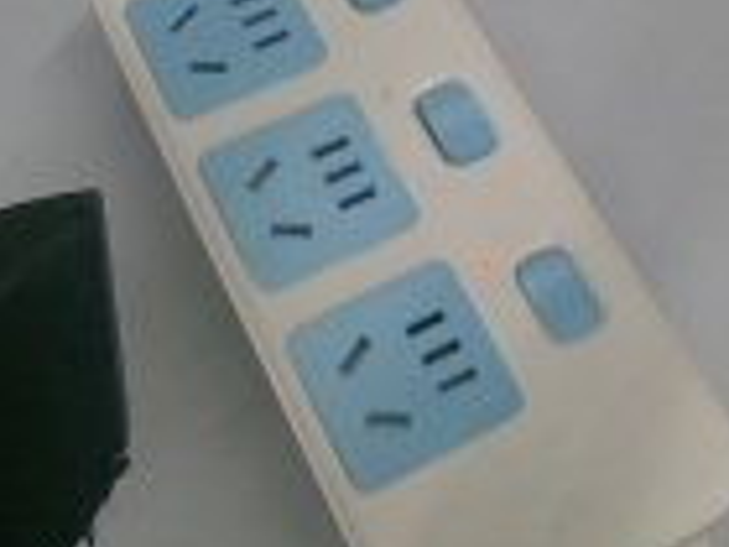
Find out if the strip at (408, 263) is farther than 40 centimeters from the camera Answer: nope
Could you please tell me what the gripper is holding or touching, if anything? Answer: Nothing that can be seen
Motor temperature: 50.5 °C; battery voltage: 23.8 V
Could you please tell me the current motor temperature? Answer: 50.5 °C
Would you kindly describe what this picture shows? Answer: A slightly blurry close-up shows a white power strip with light blue sockets and switches on a plain grey surface, with a dark object at the left edge.
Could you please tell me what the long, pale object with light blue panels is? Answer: It is a power strip with several sockets and switches.
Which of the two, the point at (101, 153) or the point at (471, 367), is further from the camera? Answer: the point at (101, 153)
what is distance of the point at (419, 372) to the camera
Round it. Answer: roughly 21 centimeters
